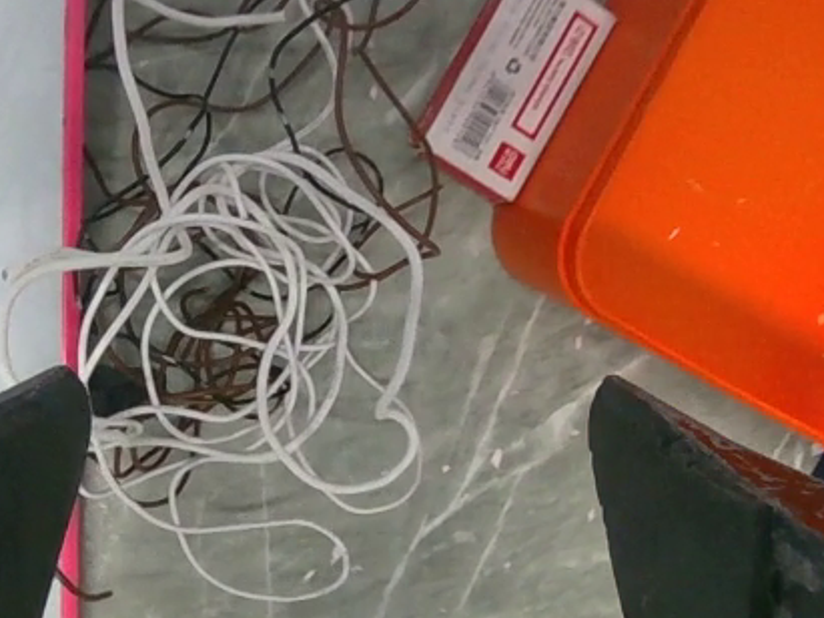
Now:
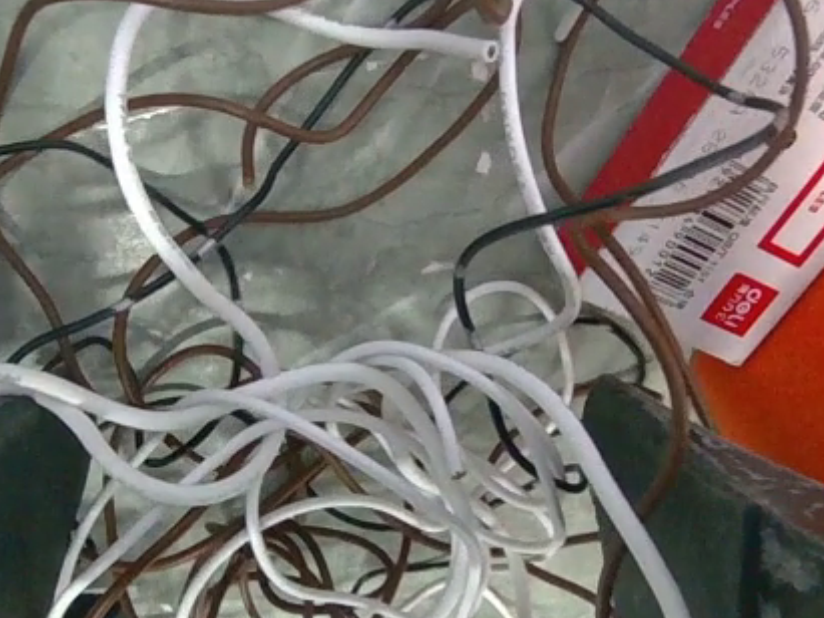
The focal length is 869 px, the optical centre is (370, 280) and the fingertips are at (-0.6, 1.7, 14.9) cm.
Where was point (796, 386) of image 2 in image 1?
[537, 207]
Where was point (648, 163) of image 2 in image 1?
[453, 81]
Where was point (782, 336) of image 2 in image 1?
[531, 180]
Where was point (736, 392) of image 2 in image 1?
[512, 217]
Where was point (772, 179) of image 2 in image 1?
[512, 89]
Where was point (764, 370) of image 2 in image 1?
[524, 201]
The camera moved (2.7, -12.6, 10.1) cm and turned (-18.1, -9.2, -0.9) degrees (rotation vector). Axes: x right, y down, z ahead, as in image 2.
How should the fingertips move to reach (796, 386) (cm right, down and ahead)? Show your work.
Match in image 1: (537, 207)
Lens distortion: small
With the camera's turn undone = (537, 207) rotated by (18.1, 9.2, 0.9) degrees = (713, -95)
Shift in y = -95 - 386 = -481 px
Pixels from centre = -95 - 280 = -375 px
Depth = (focal length * move down - pixels from centre * move ahead) / shift = (869 * (-12.6) - (-375) * 10.1) / (-481) = (-10949.4 - (-3787.5)) / (-481) = -7161.9 / (-481) = 14.9 cm
Right of the camera = (x - centre x) * depth / focal length = (796 - 370) * 14.9 / 869 = 7.3 cm
Down from the camera = (y - centre y) * depth / focal length = (386 - 280) * 14.9 / 869 = 1.8 cm
Offset = (right, down, depth) - fingertips = (7.3, 1.8, 14.9) - (-0.6, 1.7, 14.9) = (7.9, 0.1, 0.0) cm
Between the fingers? no
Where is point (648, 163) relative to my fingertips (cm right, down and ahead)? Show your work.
Match in image 1: (453, 81)
Lens distortion: small
With the camera's turn undone = (453, 81) rotated by (18.1, 9.2, 0.9) degrees = (627, -252)
Shift in y = -252 - 163 = -415 px
Pixels from centre = -252 - 280 = -532 px
Depth = (focal length * move down - pixels from centre * move ahead) / shift = (869 * (-12.6) - (-532) * 10.1) / (-415) = (-10949.4 - (-5373.2)) / (-415) = -5576.2 / (-415) = 13.4 cm
Right of the camera = (x - centre x) * depth / focal length = (648 - 370) * 13.4 / 869 = 4.3 cm
Down from the camera = (y - centre y) * depth / focal length = (163 - 280) * 13.4 / 869 = -1.8 cm
Offset = (right, down, depth) - fingertips = (4.3, -1.8, 13.4) - (-0.6, 1.7, 14.9) = (4.9, -3.5, -1.5) cm
Between the fingers? no
